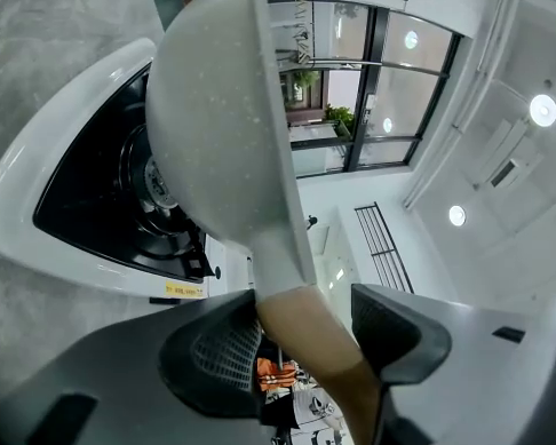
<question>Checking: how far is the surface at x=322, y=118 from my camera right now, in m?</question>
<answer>2.87</answer>
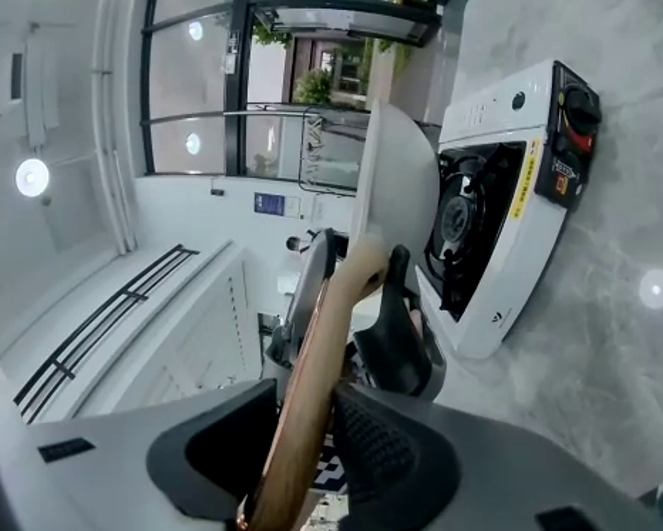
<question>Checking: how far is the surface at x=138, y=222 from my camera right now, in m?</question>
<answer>2.63</answer>
